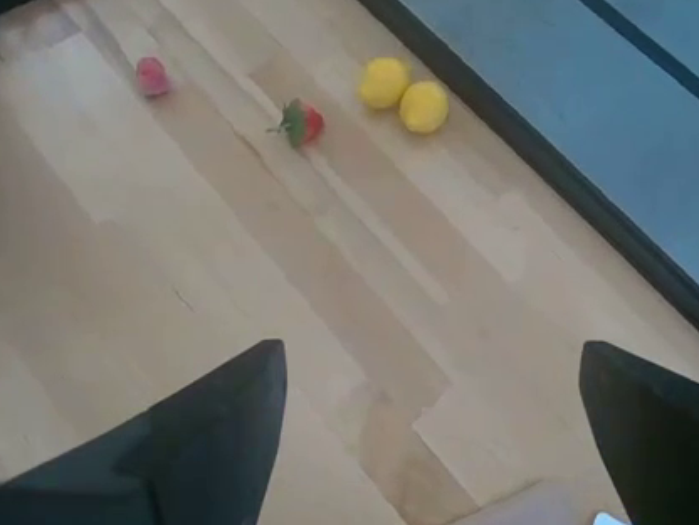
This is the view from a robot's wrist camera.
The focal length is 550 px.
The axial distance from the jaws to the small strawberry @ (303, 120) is 40.0cm.
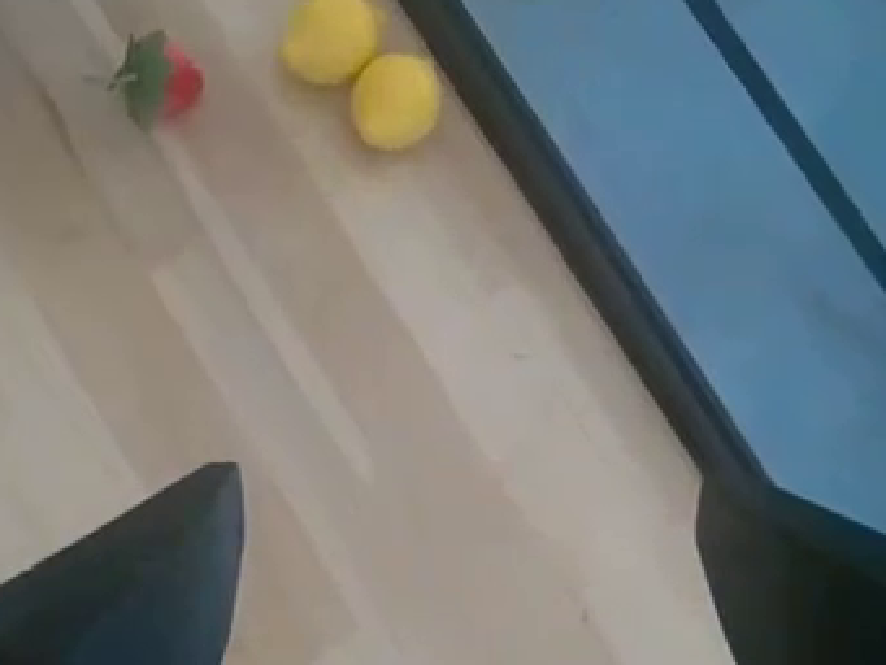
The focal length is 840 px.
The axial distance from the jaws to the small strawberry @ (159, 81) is 30.5cm.
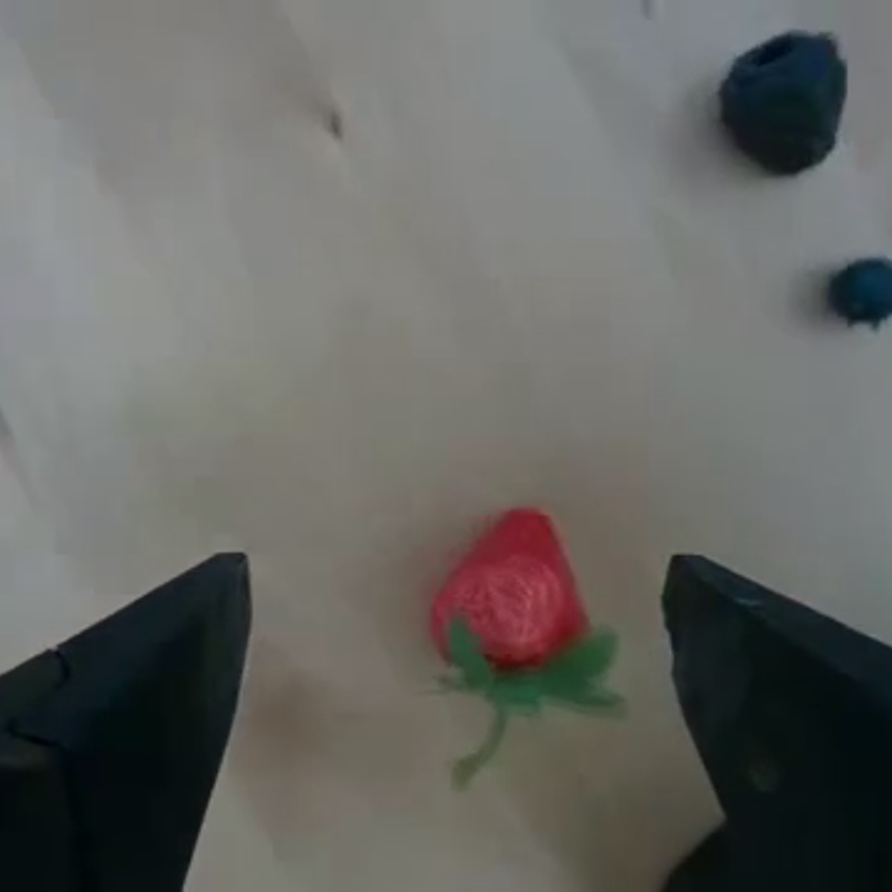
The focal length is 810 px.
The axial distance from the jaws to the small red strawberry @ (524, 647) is 3.6cm.
